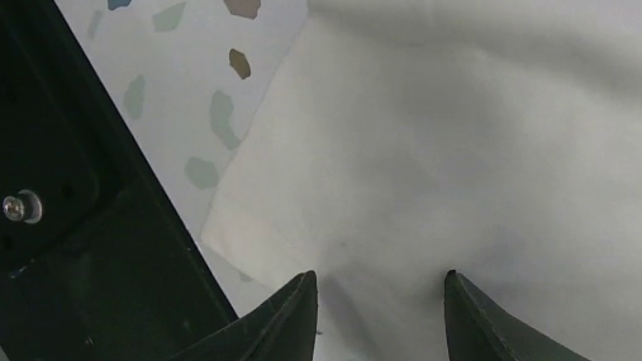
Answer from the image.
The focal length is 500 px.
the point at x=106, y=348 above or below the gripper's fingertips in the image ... Below.
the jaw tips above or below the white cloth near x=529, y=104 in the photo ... Below.
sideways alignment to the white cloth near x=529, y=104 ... Right: 0.041 m.
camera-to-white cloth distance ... 0.135 m.
